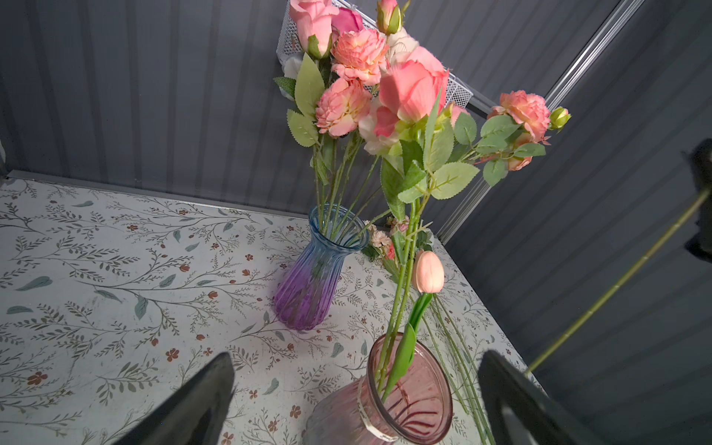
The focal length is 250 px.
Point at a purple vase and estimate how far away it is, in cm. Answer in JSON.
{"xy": [307, 288], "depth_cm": 41.4}
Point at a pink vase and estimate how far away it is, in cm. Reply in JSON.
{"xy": [421, 424], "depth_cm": 25.2}
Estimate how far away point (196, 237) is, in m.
0.521
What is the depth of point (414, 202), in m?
0.244
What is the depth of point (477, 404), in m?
0.527
